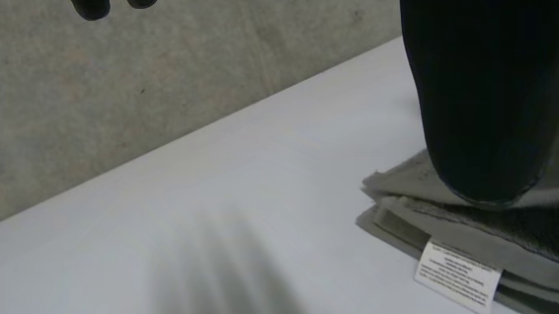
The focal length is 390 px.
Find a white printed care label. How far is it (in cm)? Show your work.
Pixel: (446, 270)
Opposite edges: (448, 298), (468, 256)
Span in pixels = sqrt((468 - 448)^2 + (298 - 256)^2) = 47 px
Real span: about 2.9 cm
Depth = focal length * real span / span in pixels = 390 * 2.9 / 47 = 24.1 cm
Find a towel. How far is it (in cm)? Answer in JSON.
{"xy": [527, 289], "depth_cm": 21.5}
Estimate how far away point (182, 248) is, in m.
0.388
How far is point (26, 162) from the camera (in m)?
0.606
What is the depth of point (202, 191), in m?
0.482
